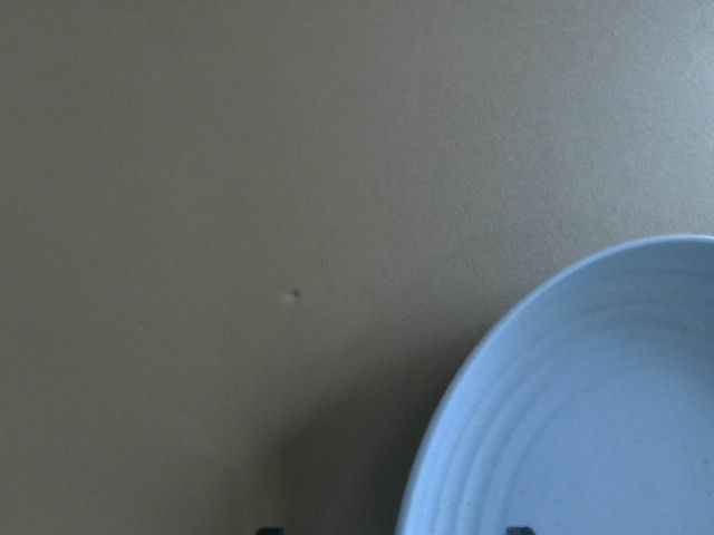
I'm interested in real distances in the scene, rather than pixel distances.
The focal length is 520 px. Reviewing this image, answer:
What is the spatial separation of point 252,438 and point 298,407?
17 mm

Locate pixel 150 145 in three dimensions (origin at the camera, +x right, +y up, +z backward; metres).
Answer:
(-0.067, 0.040, -0.167)

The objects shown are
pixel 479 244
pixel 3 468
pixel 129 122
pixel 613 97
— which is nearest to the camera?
pixel 3 468

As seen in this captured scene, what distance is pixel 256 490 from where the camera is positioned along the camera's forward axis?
0.519ft

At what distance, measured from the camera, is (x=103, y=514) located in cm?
14.8

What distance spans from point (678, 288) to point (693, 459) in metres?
0.064

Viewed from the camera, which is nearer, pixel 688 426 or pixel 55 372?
pixel 55 372

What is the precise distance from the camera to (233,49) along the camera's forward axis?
179 millimetres

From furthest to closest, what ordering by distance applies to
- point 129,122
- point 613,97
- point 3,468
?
point 613,97, point 129,122, point 3,468

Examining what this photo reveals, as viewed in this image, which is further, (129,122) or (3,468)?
(129,122)

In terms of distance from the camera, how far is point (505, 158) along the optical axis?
0.648 feet

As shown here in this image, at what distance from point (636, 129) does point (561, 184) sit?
1.80 inches

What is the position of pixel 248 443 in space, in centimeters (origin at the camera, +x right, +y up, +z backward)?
(-3.4, -5.3, -16.0)

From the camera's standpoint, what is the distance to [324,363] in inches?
6.66

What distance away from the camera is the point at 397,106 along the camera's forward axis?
0.190 m

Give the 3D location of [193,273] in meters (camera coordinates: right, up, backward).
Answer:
(-0.052, -0.001, -0.164)

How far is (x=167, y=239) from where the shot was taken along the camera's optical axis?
0.537 feet

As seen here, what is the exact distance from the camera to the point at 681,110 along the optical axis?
0.221 metres

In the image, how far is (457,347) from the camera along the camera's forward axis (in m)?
0.181

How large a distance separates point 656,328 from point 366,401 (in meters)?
0.110

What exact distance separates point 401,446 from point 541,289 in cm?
6.9

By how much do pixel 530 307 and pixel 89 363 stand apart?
13.7cm

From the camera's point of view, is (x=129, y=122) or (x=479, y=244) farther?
(x=479, y=244)
